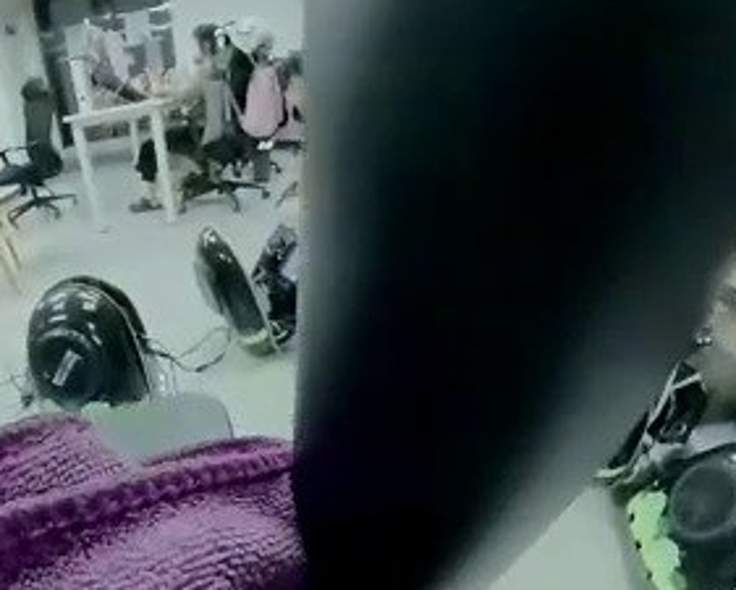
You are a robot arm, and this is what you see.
Checking the purple knitted cloth seen at (85, 549) against the spot at (134, 216), the farther from the camera turns out to be the spot at (134, 216).
The distance from the camera to the spot at (202, 281) comes out to 121cm.
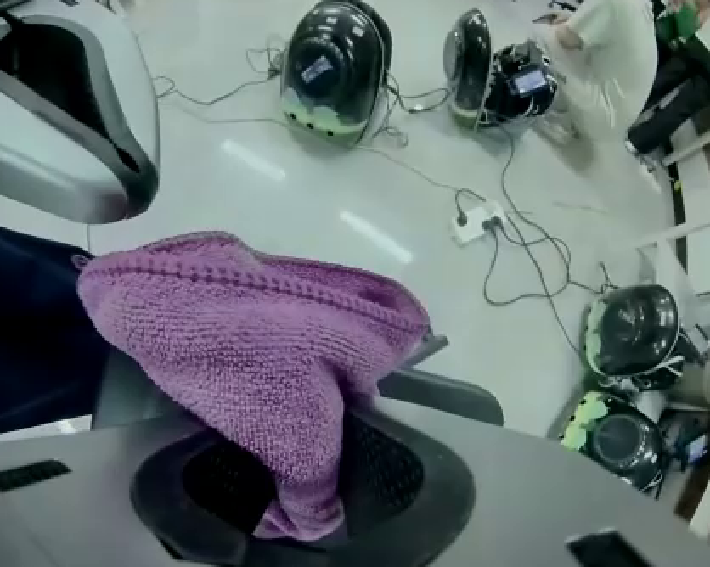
The distance from the camera to the spot at (291, 221) comes out to 77cm.
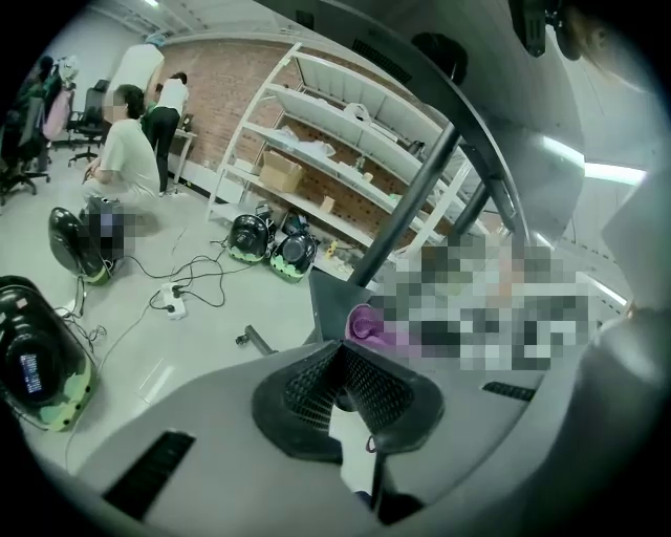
The distance from the camera to the spot at (371, 309) comes out to 16cm.
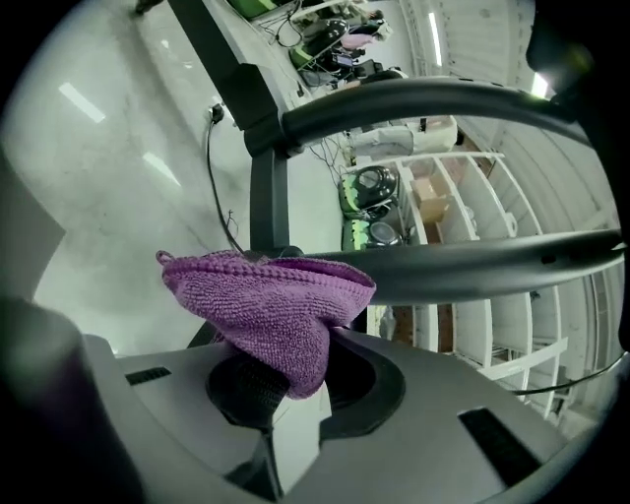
The distance from the camera to the purple cloth seen at (272, 305) comes out to 6cm.
